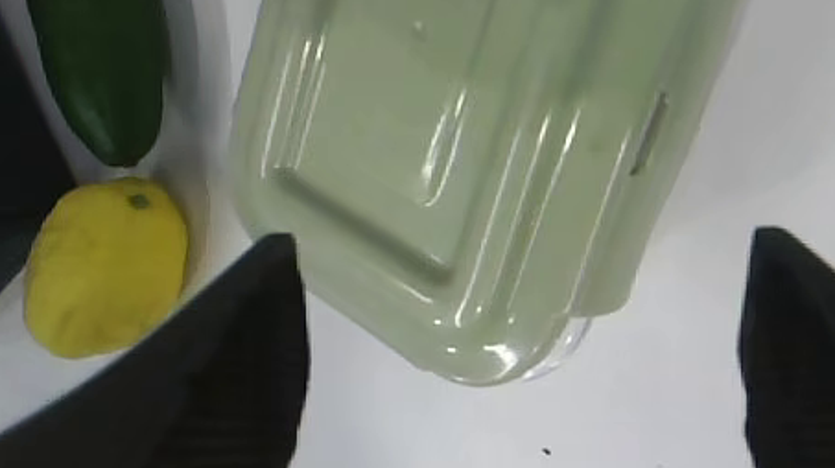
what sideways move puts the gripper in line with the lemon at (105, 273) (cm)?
12.7 centimeters to the left.
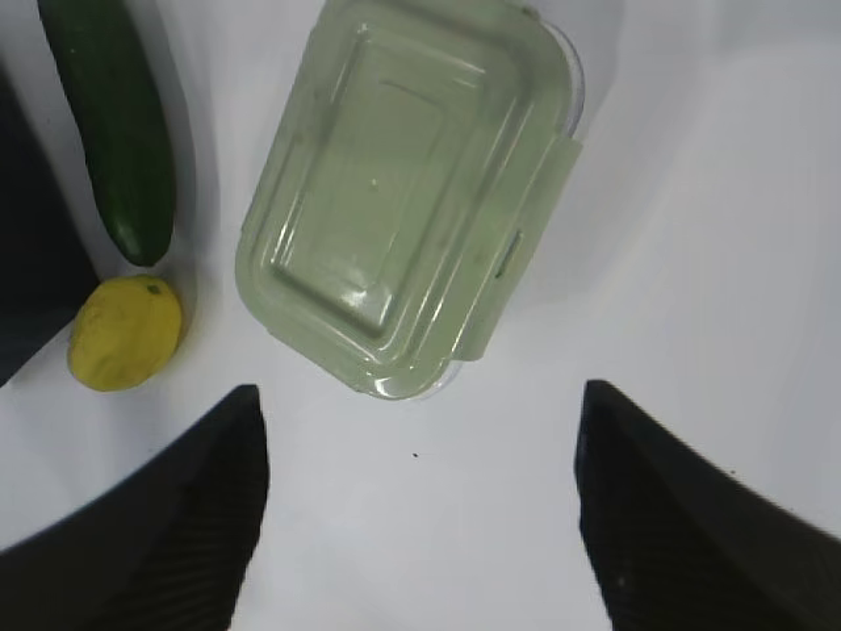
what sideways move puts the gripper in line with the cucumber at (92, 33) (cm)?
15.2 centimeters to the left.
